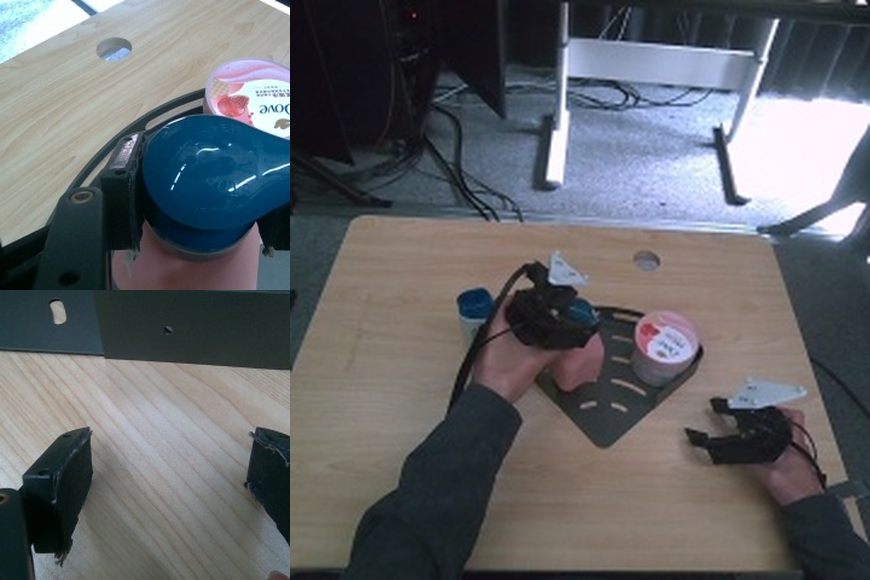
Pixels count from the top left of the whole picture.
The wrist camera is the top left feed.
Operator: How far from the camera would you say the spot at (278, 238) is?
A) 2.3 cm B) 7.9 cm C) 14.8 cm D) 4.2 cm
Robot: B
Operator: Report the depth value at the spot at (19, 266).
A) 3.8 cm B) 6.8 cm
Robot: B
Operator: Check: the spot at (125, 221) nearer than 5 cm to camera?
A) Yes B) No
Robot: B
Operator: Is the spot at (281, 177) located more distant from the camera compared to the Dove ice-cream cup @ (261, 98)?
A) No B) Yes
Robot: A
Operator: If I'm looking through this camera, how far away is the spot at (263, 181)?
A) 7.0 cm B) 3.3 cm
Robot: A
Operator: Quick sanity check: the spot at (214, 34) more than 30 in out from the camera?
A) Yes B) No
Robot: B
